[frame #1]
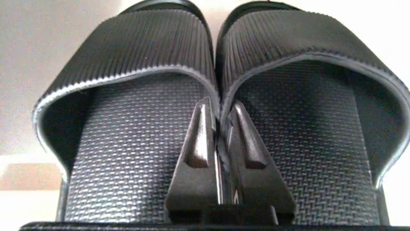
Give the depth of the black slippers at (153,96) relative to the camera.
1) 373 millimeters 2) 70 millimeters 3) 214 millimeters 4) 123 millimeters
3
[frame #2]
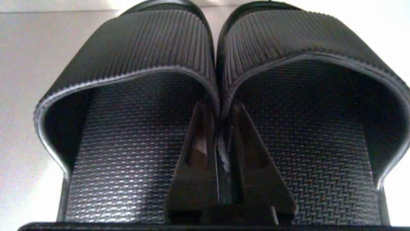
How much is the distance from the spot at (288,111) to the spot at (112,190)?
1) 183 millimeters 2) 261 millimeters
1
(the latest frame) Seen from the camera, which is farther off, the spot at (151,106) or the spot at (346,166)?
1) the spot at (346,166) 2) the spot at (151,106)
2
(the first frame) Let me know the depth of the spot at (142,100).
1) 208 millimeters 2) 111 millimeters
1
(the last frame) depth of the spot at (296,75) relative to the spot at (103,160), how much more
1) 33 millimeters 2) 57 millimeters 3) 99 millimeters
2
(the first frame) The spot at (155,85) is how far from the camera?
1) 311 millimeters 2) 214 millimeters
2
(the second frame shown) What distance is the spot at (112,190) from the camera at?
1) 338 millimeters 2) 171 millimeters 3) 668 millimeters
2
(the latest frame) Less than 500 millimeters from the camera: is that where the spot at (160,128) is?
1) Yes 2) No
1
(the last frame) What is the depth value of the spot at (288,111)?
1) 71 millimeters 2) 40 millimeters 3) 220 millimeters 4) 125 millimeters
3
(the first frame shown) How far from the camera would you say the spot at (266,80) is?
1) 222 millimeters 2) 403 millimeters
1
